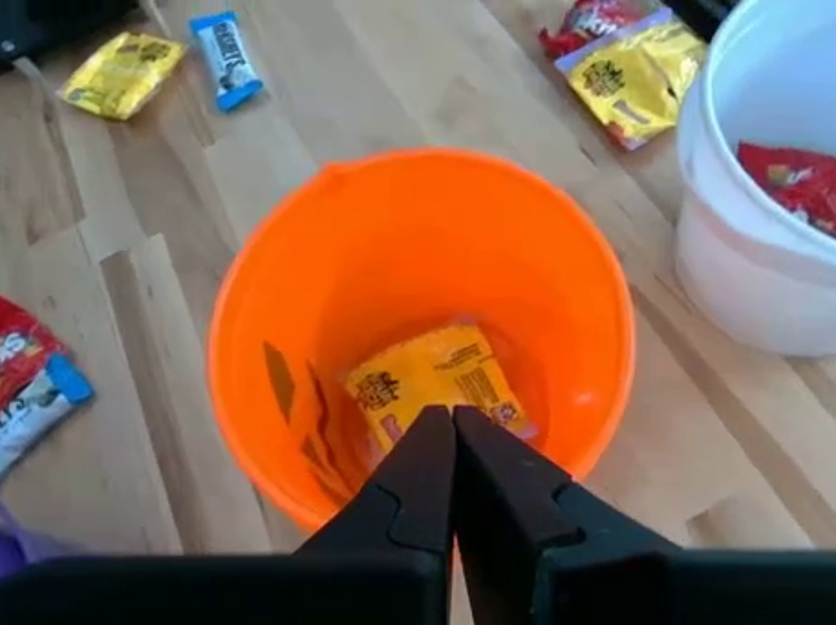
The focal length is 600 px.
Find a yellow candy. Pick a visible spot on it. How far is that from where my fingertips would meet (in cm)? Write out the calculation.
Where the fingertips would meet: pixel (458, 429), depth ≈ 10.9 cm
Yellow candy: pixel (434, 382), depth ≈ 29.8 cm
Ahead = object depth - fingertip depth = 29.8 - 10.9 = 18.9 cm
Right of the fingertips ≈ 0.6 cm
Down from the fingertips ≈ 0.9 cm
Straight-line distance = √(ahead² + right² + down²) = √(18.9² + 0.6² + 0.9²) = 18.9 cm
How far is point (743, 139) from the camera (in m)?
0.301
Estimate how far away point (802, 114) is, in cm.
28.8
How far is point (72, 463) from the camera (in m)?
0.328
